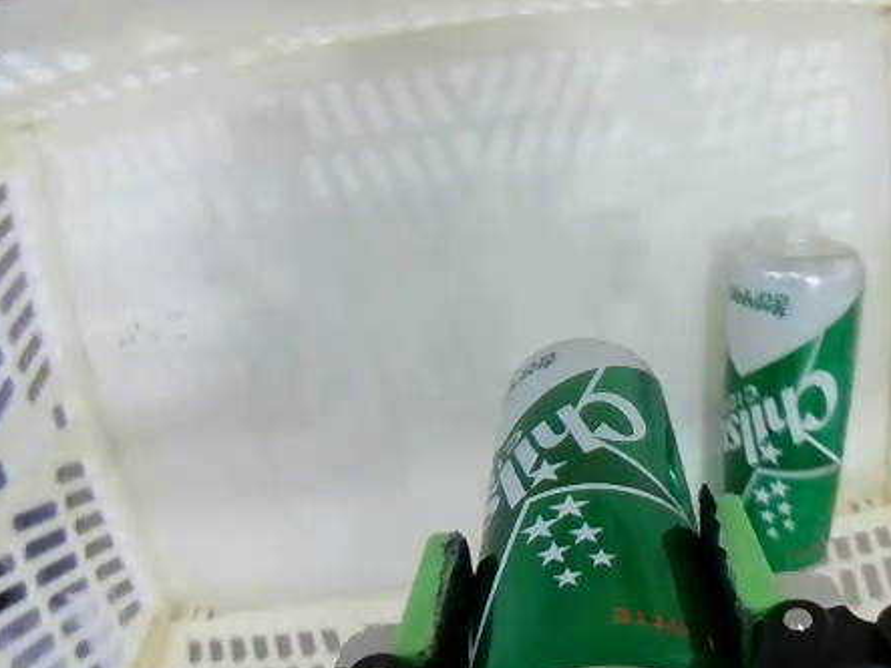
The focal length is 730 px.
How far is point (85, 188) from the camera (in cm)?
24.3
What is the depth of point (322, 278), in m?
0.271
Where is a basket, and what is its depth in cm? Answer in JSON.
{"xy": [252, 206], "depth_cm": 25.8}
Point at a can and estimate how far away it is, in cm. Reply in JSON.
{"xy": [797, 286], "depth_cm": 25.0}
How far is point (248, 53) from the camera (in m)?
0.230
